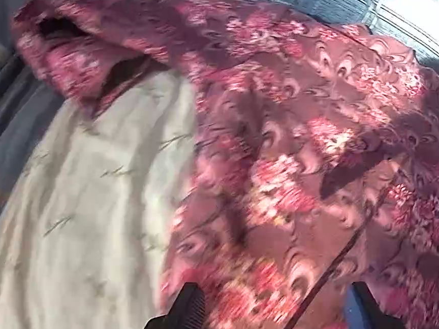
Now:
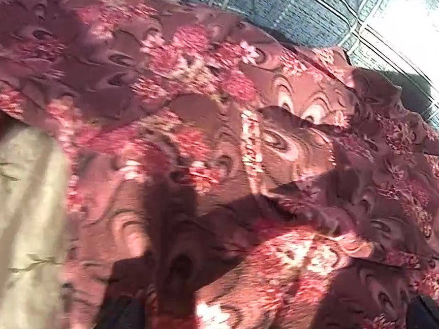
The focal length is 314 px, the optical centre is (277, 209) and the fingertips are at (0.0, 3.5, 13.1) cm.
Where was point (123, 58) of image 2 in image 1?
[216, 34]
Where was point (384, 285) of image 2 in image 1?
[402, 166]
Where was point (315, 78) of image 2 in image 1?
[343, 41]
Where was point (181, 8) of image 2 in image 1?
[246, 3]
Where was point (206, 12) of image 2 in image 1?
[265, 5]
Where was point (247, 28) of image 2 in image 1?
[293, 13]
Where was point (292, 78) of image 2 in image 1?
[328, 42]
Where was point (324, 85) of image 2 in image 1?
[351, 46]
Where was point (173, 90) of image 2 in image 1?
[252, 50]
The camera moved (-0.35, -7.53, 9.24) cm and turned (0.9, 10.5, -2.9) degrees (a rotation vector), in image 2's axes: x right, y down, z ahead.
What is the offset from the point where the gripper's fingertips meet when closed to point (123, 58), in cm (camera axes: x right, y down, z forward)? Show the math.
Match in image 1: (216, 34)
Lens distortion: too large to triangulate
Depth by eye ≈ 15.1 cm
Right of the camera ≈ -8.9 cm
Down from the camera ≈ -8.8 cm
From the fingertips = (right, down, depth) − fingertips = (-8.9, -8.8, 15.1) − (0.0, 3.5, 13.1) = (-8.9, -12.3, 2.0) cm
Would closing now pinch that exact spot? no
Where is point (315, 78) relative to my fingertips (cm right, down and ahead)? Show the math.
Match in image 1: (343, 41)
Lens distortion: too large to triangulate
Depth by eye ≈ 22.2 cm
Right of the camera ≈ 2.8 cm
Down from the camera ≈ -9.9 cm
From the fingertips = (right, down, depth) − fingertips = (2.8, -9.9, 22.2) − (0.0, 3.5, 13.1) = (2.8, -13.4, 9.1) cm
Would closing now pinch that exact spot? no
